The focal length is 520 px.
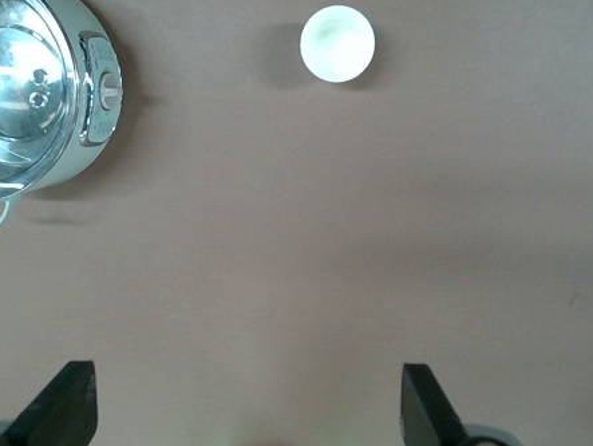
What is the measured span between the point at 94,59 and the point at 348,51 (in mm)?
265

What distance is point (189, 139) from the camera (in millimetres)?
637

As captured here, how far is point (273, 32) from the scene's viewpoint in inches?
23.82

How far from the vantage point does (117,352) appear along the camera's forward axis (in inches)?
27.89

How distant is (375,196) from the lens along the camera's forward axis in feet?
2.133

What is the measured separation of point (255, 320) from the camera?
693 mm

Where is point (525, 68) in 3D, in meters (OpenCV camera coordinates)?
(0.271, -0.182, 0.610)

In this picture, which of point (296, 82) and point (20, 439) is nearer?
point (20, 439)

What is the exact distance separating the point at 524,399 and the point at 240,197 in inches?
18.33

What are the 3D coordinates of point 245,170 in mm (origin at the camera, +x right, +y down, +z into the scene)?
(-64, -66, 645)

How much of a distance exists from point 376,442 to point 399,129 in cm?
42.9

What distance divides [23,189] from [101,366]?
29.9 cm

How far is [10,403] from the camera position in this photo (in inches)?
28.76

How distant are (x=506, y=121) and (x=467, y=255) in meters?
0.172

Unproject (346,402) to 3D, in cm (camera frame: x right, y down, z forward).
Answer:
(6.7, 24.3, 71.9)

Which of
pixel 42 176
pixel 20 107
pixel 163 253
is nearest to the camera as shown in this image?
pixel 42 176

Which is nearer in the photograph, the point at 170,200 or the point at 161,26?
the point at 161,26

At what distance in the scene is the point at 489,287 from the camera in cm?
67.6

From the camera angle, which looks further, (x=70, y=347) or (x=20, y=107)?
(x=70, y=347)

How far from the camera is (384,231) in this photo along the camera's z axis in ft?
2.167

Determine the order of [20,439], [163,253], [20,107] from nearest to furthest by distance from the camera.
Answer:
[20,439], [20,107], [163,253]

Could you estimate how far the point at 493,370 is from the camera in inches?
27.70

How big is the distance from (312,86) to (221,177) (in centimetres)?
15.9
